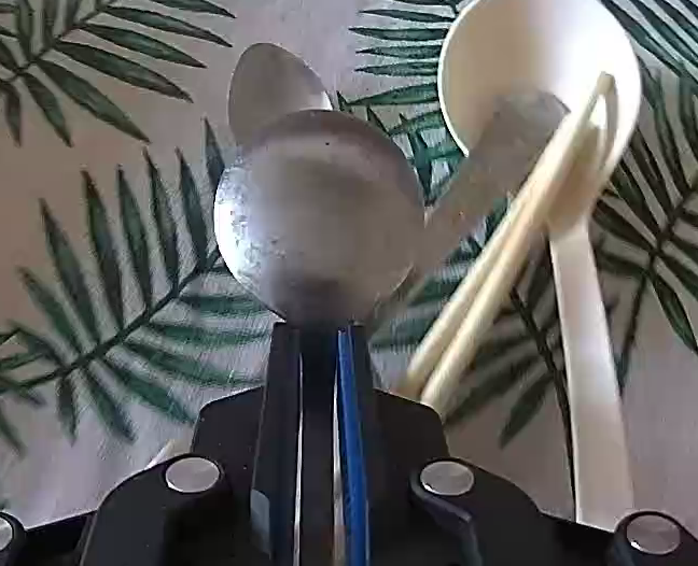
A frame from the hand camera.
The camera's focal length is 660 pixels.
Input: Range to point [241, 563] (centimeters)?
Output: Approximately 7.4 cm.
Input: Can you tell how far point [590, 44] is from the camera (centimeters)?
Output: Approximately 16.3 cm.
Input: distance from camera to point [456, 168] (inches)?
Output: Approximately 7.0 in.
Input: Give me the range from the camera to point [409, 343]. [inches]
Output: Approximately 6.3 in.
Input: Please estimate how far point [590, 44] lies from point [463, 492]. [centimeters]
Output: Approximately 13.1 cm.
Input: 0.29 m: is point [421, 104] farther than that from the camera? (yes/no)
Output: No.
